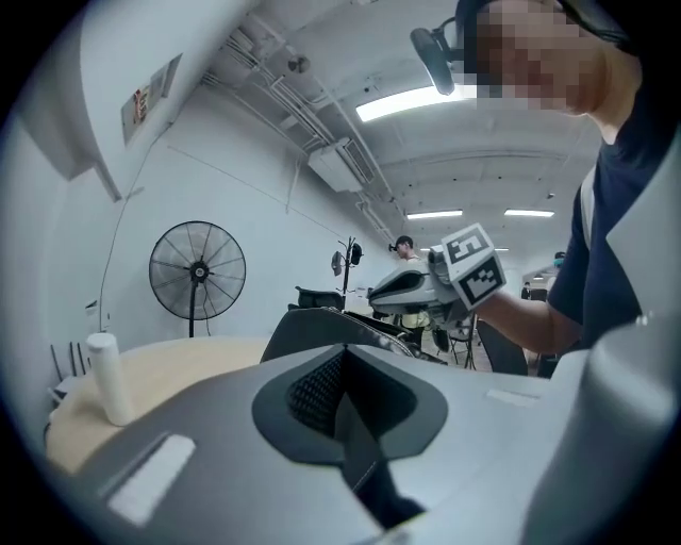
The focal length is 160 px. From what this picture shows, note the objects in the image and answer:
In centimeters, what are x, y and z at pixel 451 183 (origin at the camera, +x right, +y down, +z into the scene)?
(247.0, -190.3, 293.6)

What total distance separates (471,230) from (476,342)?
4.475 meters

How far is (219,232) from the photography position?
108.4 cm

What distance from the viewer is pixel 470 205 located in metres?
3.481

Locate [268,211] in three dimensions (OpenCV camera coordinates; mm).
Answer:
(-920, -715, 1847)

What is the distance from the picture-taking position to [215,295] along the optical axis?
1.113m

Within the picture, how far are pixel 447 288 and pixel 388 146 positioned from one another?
292.5cm

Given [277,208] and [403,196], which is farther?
[403,196]

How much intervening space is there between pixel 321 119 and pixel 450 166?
2.545 metres

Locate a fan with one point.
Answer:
[196,270]

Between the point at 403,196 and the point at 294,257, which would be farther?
the point at 403,196

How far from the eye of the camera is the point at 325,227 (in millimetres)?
2784

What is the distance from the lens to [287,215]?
2111 millimetres

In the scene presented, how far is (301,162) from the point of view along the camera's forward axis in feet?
7.223

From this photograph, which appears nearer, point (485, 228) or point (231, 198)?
point (231, 198)

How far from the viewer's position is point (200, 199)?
3.832 feet

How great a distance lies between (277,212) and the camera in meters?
1.954

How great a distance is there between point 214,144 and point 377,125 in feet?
7.061
